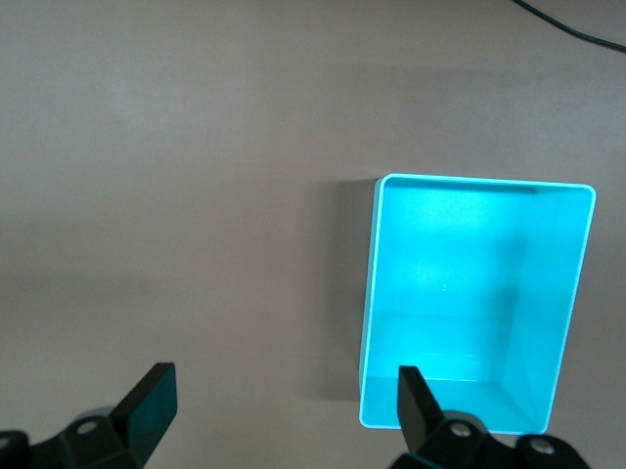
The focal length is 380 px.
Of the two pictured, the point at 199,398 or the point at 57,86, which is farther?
the point at 199,398

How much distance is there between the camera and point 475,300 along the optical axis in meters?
0.52

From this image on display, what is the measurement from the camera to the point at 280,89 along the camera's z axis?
468 millimetres

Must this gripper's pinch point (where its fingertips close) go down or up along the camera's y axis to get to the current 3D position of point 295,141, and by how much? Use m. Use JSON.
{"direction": "up", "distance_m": 0.180}

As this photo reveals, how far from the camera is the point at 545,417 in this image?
1.478 feet

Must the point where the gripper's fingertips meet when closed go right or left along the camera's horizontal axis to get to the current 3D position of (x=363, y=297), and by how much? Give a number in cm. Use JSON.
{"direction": "right", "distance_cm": 7.6}

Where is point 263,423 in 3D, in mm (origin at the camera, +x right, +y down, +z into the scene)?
(-77, 279, 560)

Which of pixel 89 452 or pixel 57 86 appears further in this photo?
pixel 57 86

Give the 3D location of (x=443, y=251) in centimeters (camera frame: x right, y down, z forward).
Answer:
(17.2, 2.1, 50.8)

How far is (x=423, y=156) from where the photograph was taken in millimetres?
483

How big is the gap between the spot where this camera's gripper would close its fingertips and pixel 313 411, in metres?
0.44

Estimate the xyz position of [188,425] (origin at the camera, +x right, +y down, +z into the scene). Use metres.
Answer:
(-0.190, 0.284, 0.561)

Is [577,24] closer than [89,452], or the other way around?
[89,452]

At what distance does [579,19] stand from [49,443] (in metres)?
0.61

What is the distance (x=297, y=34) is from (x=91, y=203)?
0.34 meters

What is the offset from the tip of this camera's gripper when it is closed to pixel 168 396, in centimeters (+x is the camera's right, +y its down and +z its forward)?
(-4.5, 0.1, -2.1)

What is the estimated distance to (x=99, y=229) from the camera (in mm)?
504

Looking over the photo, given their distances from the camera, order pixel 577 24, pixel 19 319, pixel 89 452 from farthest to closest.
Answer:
pixel 19 319
pixel 577 24
pixel 89 452

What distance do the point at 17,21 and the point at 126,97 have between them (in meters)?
0.15

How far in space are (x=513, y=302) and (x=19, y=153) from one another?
2.255 ft

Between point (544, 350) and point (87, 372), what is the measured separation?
0.62 meters

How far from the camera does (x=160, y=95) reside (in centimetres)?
47.0

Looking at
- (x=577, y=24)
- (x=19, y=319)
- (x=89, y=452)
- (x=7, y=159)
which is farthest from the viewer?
(x=19, y=319)

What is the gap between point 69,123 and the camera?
47.7 centimetres

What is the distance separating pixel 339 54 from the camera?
459 millimetres

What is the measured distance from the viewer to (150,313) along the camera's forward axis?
1.728 feet

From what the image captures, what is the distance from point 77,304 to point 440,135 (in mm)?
541
